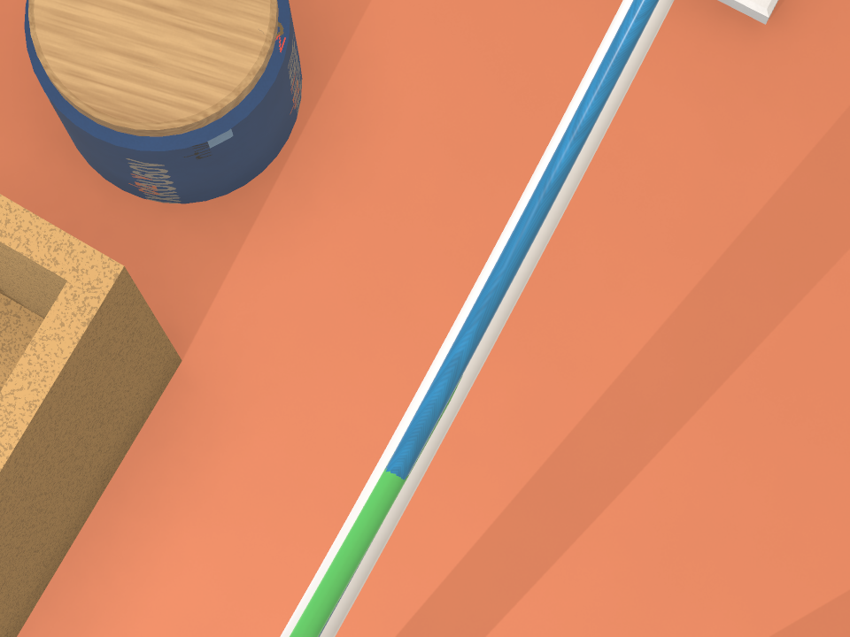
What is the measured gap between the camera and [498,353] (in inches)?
45.88

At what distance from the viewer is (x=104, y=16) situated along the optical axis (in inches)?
41.50

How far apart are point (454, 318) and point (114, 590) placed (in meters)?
0.15

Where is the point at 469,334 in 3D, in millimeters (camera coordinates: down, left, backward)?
(5, -12, -913)

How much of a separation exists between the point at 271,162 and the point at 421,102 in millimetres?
58

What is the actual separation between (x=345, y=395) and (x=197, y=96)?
156 millimetres

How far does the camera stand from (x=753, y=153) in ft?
3.85

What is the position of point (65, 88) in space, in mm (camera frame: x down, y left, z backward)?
(-73, 115, -1051)

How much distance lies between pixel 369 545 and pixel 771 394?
1.005 feet

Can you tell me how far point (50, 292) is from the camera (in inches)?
40.40

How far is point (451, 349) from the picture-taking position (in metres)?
0.91

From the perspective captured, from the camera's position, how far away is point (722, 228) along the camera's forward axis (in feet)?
3.84

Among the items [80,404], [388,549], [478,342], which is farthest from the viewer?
[388,549]

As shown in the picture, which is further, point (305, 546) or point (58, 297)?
point (305, 546)

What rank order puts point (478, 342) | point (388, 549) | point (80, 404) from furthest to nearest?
point (388, 549) → point (80, 404) → point (478, 342)

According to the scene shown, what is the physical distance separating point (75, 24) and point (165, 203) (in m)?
0.13

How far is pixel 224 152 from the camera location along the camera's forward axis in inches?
43.24

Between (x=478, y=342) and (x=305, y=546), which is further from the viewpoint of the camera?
(x=305, y=546)

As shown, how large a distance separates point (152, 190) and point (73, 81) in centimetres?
10.0

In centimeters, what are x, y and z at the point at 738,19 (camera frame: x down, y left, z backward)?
(-10.7, -11.3, -118.2)

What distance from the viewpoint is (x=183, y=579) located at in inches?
45.46

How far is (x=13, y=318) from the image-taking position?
116.4 cm

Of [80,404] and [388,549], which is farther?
[388,549]
